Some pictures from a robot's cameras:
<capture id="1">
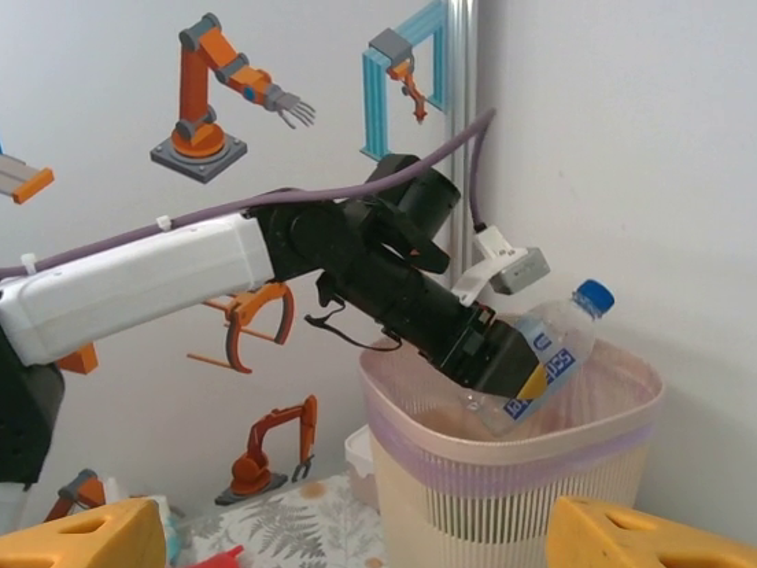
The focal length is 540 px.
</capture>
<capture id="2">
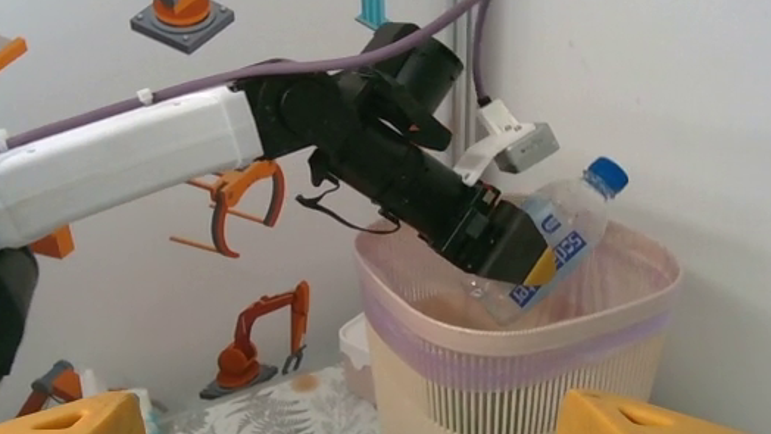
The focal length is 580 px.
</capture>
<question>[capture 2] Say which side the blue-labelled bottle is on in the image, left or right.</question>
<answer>right</answer>
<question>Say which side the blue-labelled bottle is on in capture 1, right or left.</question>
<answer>right</answer>
